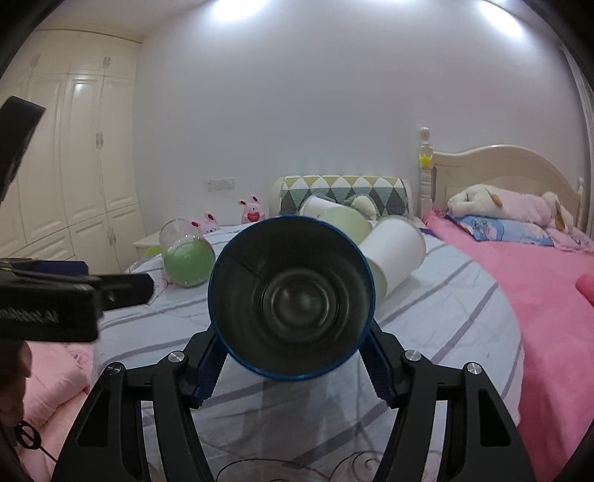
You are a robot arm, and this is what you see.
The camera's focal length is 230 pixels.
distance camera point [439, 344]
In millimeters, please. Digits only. 140
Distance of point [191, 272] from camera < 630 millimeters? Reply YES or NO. YES
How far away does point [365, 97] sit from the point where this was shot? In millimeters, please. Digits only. 1024
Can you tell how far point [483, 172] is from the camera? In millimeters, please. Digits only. 937
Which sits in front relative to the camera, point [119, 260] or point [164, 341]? point [164, 341]
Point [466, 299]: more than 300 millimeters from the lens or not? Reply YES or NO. NO
